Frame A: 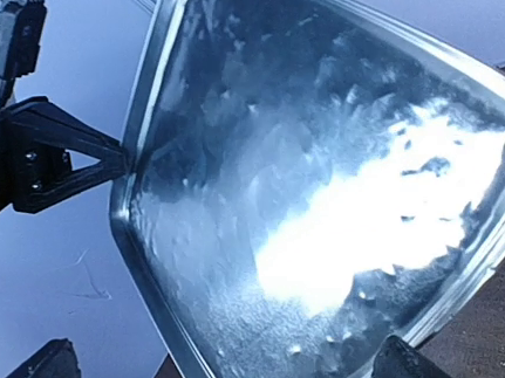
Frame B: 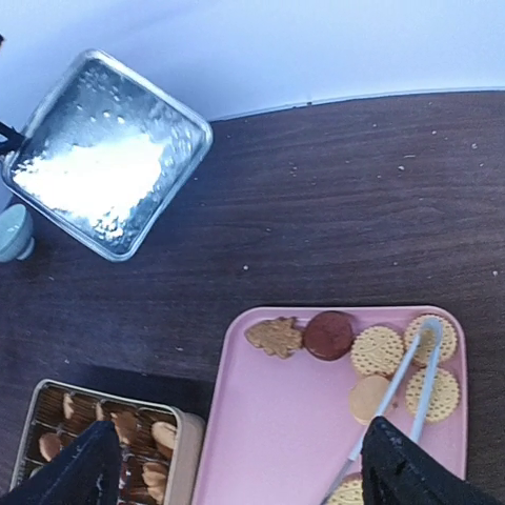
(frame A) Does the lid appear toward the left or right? right
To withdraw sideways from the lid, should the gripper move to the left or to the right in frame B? right
